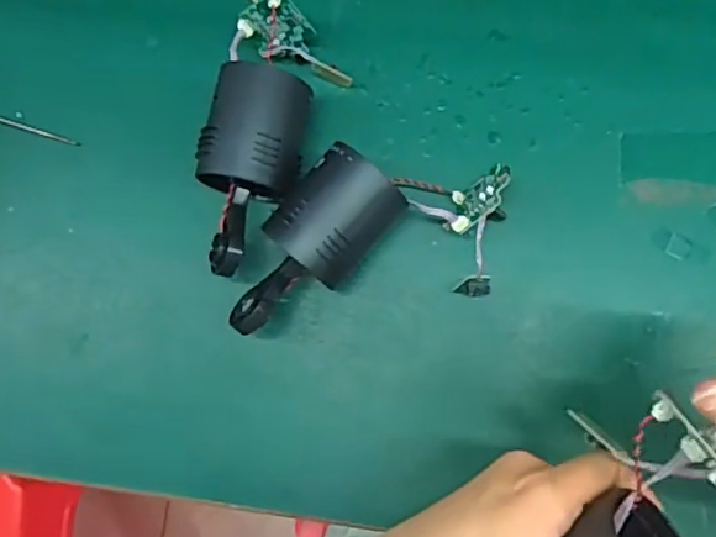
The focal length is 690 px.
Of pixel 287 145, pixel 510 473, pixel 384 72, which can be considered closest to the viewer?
pixel 510 473

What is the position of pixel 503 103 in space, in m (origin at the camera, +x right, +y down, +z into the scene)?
(0.089, -0.101, 0.421)

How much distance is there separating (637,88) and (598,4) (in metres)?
0.06

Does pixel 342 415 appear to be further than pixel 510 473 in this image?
Yes

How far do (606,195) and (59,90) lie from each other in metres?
0.35

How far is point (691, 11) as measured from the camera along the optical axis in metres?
0.41

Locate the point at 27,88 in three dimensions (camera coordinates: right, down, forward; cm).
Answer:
(-21.2, -11.6, 45.6)

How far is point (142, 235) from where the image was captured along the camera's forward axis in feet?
1.44

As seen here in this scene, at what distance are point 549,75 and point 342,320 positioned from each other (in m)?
0.20

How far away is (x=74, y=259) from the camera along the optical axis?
436 mm

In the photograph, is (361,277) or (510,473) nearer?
(510,473)

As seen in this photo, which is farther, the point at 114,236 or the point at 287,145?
the point at 114,236

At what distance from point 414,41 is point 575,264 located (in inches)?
6.76

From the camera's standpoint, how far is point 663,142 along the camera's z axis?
0.41 meters

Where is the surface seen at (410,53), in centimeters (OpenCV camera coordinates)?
(3.3, -13.5, 43.6)

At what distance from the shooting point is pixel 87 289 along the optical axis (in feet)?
1.42

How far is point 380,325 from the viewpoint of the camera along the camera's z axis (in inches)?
16.15

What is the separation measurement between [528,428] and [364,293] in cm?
12.4

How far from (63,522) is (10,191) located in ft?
1.48

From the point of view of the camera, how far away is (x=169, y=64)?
459 mm

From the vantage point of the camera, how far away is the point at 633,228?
15.70 inches

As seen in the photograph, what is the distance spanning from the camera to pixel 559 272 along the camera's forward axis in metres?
0.40

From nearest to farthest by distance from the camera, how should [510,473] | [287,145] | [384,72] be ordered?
[510,473] < [287,145] < [384,72]
